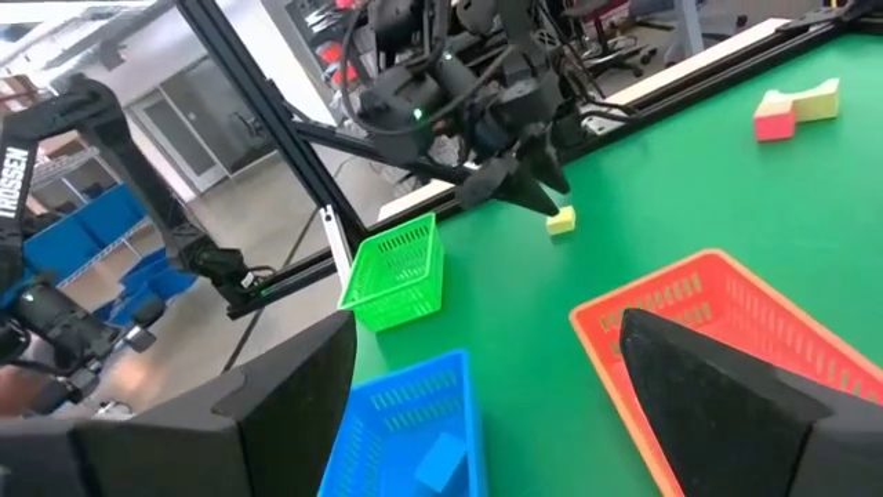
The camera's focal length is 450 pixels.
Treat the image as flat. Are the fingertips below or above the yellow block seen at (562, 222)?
Below.
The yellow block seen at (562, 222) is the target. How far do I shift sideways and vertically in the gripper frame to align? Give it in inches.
4.8 inches to the right and 3.6 inches down.
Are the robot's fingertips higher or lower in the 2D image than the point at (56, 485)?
Higher.
